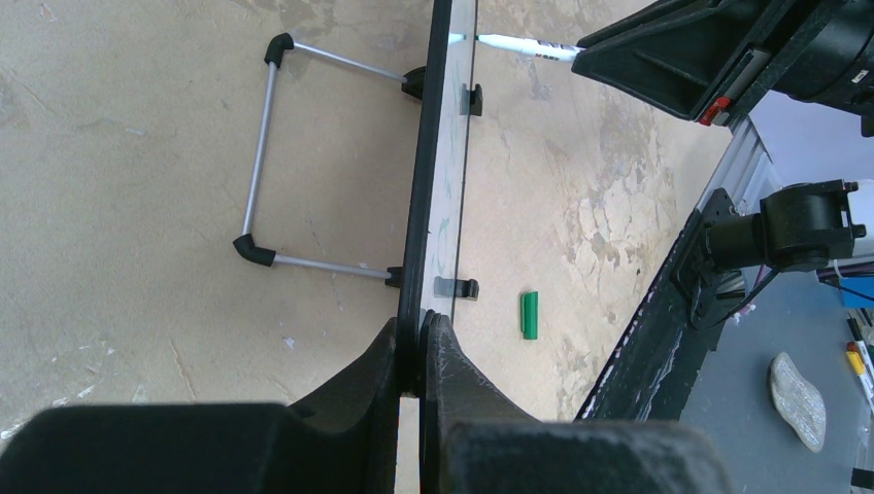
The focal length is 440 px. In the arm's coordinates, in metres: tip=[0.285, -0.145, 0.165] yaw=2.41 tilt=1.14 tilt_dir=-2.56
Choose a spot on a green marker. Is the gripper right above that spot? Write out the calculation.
Green marker: at (529, 297)
Where the gripper would land: (306, 341)
Gap right in the picture ≈ 0.186 m
Gap up in the picture ≈ 0.041 m
Picture right, in the arm's axes = (cos(yaw), sin(yaw)) = (cos(2.41), sin(2.41)) = (-0.744, 0.668)
Picture up, in the arm's axes = (-sin(yaw), cos(yaw)) = (-0.668, -0.744)
Move = gap right × picture right + gap up × picture up = 0.186 × (-0.744, 0.668) + 0.041 × (-0.668, -0.744) = (-0.166, 0.094) m
Target = tip + move = (0.285, -0.145) + (-0.166, 0.094) = (0.119, -0.051) m
Length of the move = √((-0.166)² + 0.094²) = 0.191 m
Lined up (within 0.02 m)? 0.191 ≥ 0.02, so no
